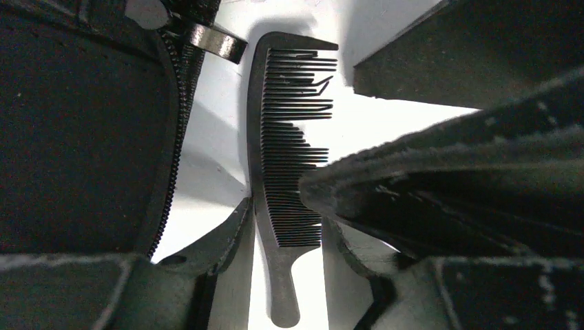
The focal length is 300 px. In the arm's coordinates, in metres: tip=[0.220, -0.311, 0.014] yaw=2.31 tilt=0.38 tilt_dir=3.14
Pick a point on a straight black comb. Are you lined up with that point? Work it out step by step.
Straight black comb: at (284, 92)
Spot straight below the gripper: (289, 200)
Error right in the image ≈ 0.000 m
Error up in the image ≈ 0.056 m
Image right, in the arm's axes = (cos(yaw), sin(yaw)) = (cos(2.31), sin(2.31)) = (-0.674, 0.739)
Image up, in the arm's axes = (-sin(yaw), cos(yaw)) = (-0.739, -0.674)
Move = error right × image right + error up × image up = 0.000 × (-0.674, 0.739) + 0.056 × (-0.739, -0.674) = (-0.041, -0.038) m
Target = tip + move = (0.220, -0.311) + (-0.041, -0.038) = (0.179, -0.349) m
Distance to move = √((-0.041)² + (-0.038)²) = 0.056 m
Lined up (within 0.02 m)? 0.056 ≥ 0.02, so no
